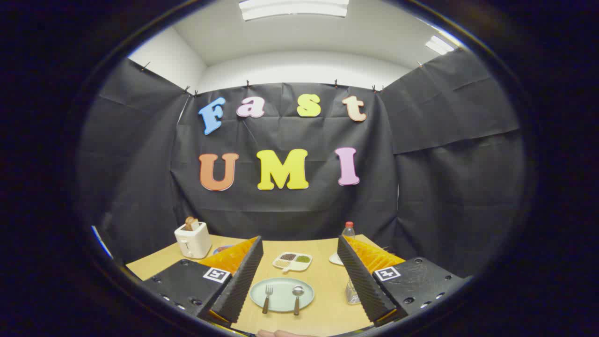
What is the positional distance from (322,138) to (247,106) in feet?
2.150

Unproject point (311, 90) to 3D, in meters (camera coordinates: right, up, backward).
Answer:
(0.069, 0.802, -1.103)

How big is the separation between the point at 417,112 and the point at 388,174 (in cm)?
60.1

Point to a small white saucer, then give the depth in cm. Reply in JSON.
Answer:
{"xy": [334, 258], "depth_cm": 57.4}

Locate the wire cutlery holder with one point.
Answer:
(351, 292)

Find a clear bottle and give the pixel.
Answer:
(348, 230)

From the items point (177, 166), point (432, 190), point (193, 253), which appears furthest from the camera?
point (177, 166)

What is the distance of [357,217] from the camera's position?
102.7cm

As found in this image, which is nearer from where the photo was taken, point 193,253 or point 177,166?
point 193,253

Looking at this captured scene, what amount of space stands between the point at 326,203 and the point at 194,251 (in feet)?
2.862

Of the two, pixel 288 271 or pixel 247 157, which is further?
pixel 247 157

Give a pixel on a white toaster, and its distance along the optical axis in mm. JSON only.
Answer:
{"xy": [193, 238], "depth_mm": 423}

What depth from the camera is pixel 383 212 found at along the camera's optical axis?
1.004 metres

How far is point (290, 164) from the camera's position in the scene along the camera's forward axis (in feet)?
3.391

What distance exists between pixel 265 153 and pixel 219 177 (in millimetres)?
376

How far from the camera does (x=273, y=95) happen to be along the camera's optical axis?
105.1 centimetres

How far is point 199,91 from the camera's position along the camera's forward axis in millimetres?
977

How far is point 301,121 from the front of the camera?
106.6 cm

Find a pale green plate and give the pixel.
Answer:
(281,286)

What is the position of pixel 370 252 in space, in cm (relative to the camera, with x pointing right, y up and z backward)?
(5.4, -7.4, -9.6)

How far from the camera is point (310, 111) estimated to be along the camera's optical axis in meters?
1.080

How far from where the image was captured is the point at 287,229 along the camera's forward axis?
968mm
